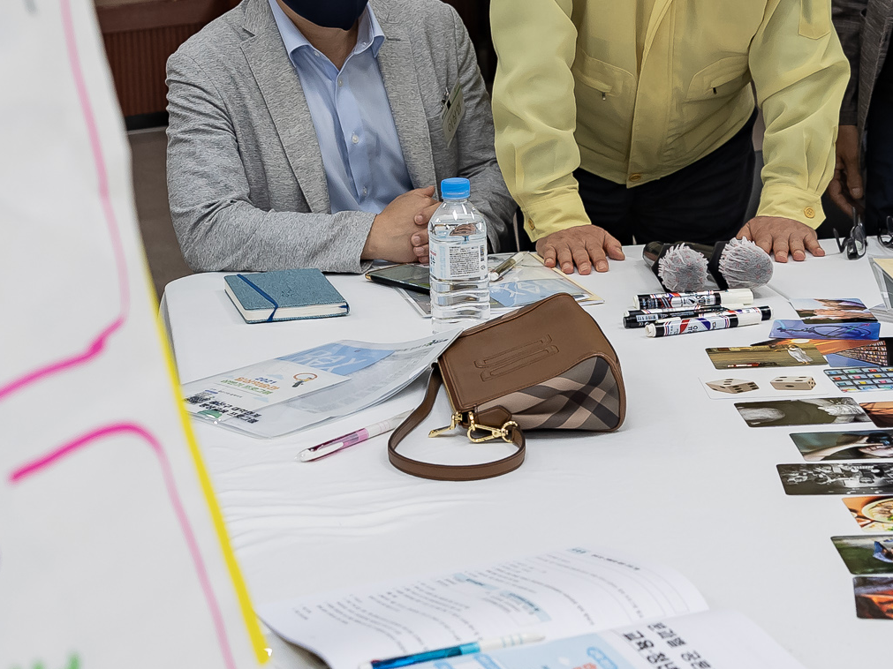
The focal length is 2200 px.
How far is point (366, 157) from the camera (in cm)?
296.3
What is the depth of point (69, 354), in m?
1.086
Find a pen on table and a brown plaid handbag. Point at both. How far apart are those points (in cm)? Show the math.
Pen on table: at (453, 650), depth ≈ 156.7 cm
Brown plaid handbag: at (520, 386), depth ≈ 202.5 cm
Offset in the image plane ≈ 16.2 cm
Depth offset = 202.5 - 156.7 = 45.8 cm
Distance = √(offset in the image plane² + depth offset²) = √(16.2² + 45.8²) = 48.6 cm
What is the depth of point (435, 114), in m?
2.951
